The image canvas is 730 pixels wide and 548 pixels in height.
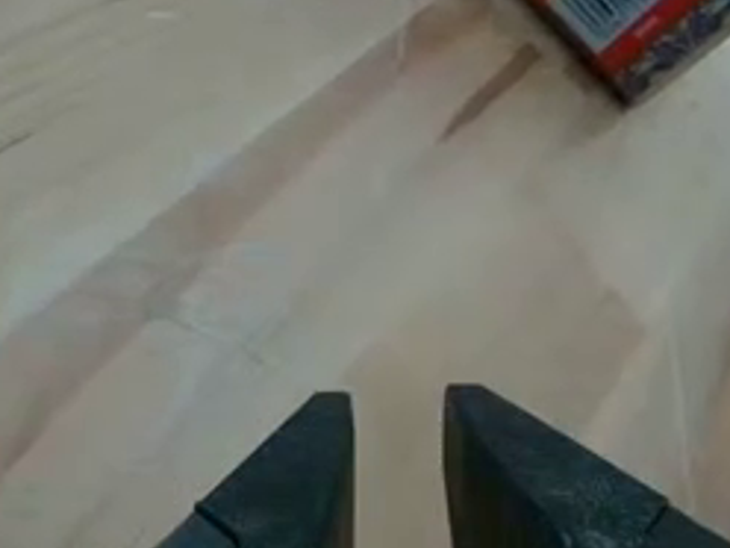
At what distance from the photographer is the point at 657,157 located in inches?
9.60

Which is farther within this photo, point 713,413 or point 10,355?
point 713,413

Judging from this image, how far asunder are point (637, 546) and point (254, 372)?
0.108 m

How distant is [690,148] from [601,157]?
3.2 cm

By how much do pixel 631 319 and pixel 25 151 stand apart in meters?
0.134

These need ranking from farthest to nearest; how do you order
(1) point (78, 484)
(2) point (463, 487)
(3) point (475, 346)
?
(3) point (475, 346) > (1) point (78, 484) > (2) point (463, 487)

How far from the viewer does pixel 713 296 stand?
23.2cm

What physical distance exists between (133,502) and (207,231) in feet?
0.170

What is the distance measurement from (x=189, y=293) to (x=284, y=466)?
0.092 m

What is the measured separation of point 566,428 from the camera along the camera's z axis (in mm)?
196

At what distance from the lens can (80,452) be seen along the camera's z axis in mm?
149

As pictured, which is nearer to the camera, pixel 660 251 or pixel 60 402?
pixel 60 402

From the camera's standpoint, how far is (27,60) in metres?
0.172

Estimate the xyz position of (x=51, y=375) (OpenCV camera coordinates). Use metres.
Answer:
(-0.051, 0.016, 0.152)

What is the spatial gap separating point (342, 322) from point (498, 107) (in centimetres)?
7.4

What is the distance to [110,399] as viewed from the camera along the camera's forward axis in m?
0.155

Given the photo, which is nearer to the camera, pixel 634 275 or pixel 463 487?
pixel 463 487

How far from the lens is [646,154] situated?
0.242 metres

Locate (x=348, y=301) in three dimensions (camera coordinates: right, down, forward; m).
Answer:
(-0.003, 0.005, 0.184)

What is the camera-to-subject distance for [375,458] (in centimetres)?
17.4

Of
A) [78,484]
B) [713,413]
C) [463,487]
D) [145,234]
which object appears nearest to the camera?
[463,487]

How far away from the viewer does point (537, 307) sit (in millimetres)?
205

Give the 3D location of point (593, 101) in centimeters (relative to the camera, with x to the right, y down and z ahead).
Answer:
(5.6, -4.3, 24.2)
